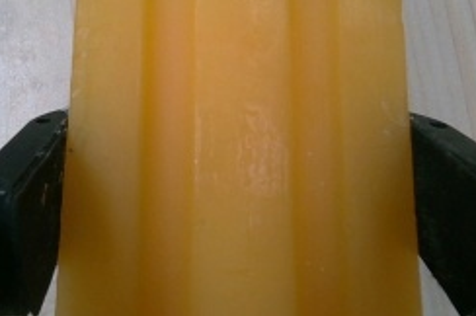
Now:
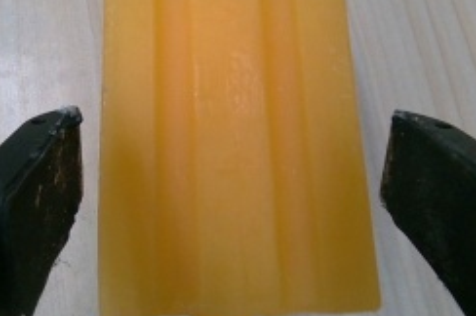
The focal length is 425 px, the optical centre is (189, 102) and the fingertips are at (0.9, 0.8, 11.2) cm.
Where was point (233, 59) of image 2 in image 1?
[249, 111]
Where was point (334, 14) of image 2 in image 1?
[388, 52]
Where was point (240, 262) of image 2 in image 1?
out of view
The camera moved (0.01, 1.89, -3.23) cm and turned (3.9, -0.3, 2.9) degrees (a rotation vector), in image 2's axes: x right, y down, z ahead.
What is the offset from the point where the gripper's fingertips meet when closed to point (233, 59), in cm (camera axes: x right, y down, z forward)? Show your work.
In image 1: (249, 111)
Lens distortion: small
Without the rotation = (249, 111) rotated by (-3.9, 0.3, -2.9) degrees = (253, 137)
Shift in y = 137 - 59 = 78 px
Pixels from centre = 137 - 102 = 35 px
Depth = (focal length * move down - pixels from centre * move ahead) / shift = (425 * 1.89 - 35 * (-3.23)) / 78 = (803.25 - (-113.05)) / 78 = 916.3 / 78 = 11.7 cm
Right of the camera = (x - centre x) * depth / focal length = (233 - 189) * 11.7 / 425 = 1.2 cm
Down from the camera = (y - centre y) * depth / focal length = (59 - 102) * 11.7 / 425 = -1.2 cm
From the fingertips = (right, down, depth) - fingertips = (1.2, -1.2, 11.7) - (0.9, 0.8, 11.2) = (0.3, -2.0, 0.5) cm
If I closed now, would that point be between the fingertips? maybe
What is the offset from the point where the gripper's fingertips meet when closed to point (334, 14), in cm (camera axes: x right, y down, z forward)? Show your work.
In image 1: (388, 52)
Lens distortion: small
Without the rotation = (388, 52) rotated by (-3.9, 0.3, -2.9) degrees = (387, 71)
Shift in y = 71 - 14 = 57 px
Pixels from centre = 71 - 102 = -31 px
Depth = (focal length * move down - pixels from centre * move ahead) / shift = (425 * 1.89 - (-31) * (-3.23)) / 57 = (803.25 - 100.13) / 57 = 703.12 / 57 = 12.3 cm
Right of the camera = (x - centre x) * depth / focal length = (334 - 189) * 12.3 / 425 = 4.2 cm
Down from the camera = (y - centre y) * depth / focal length = (14 - 102) * 12.3 / 425 = -2.5 cm
From the fingertips = (right, down, depth) - fingertips = (4.2, -2.5, 12.3) - (0.9, 0.8, 11.2) = (3.3, -3.3, 1.1) cm
If I closed now, would that point be between the fingertips? no
